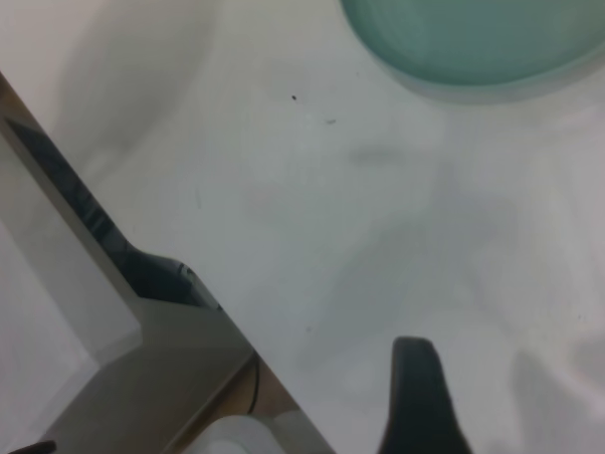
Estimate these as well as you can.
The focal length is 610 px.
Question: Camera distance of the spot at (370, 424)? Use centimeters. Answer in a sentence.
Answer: The range from the camera to the spot at (370, 424) is 34.2 centimeters.

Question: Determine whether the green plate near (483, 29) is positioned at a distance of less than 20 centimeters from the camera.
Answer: Nope.

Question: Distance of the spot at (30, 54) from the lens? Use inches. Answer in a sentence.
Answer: The range from the camera to the spot at (30, 54) is 21.1 inches.

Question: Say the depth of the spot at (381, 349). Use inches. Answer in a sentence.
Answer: In camera coordinates, the spot at (381, 349) has a depth of 13.7 inches.

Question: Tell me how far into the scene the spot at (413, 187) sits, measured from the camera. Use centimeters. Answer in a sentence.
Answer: The depth of the spot at (413, 187) is 36.3 centimeters.

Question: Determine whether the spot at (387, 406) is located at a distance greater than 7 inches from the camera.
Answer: Yep.

